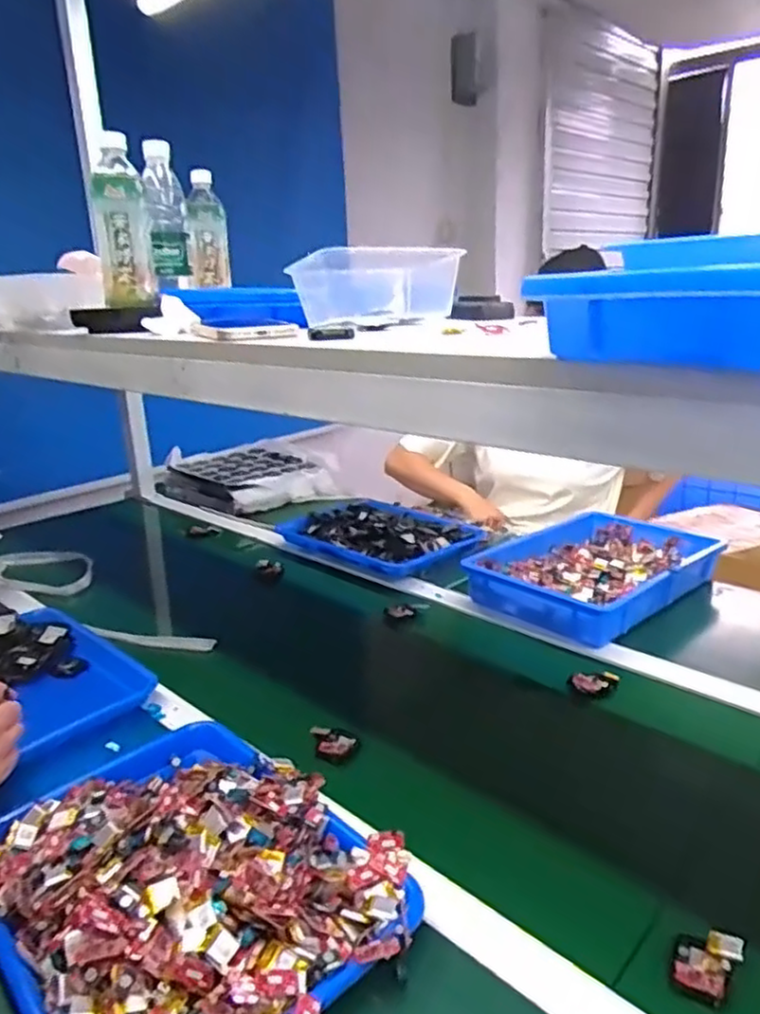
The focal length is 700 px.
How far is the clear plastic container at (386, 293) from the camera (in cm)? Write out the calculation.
Opposite edges: (284, 272), (459, 266)
Real size ≈ 18.0 cm
Size in pixels = sqrt((459 - 284)^2 + (272 - 266)^2) = 175 px
Distance from the camera = focal length * real size / size in pixels = 700 * 18.0 / 175 = 72.0 cm
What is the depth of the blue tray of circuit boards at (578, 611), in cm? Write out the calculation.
Opposite edges: (500, 613), (713, 538)
Real size ≈ 35.3 cm
Size in pixels = sqrt((713 - 500)^2 + (613 - 538)^2) = 226 px
Distance from the camera = focal length * real size / size in pixels = 700 * 35.3 / 226 = 109.3 cm
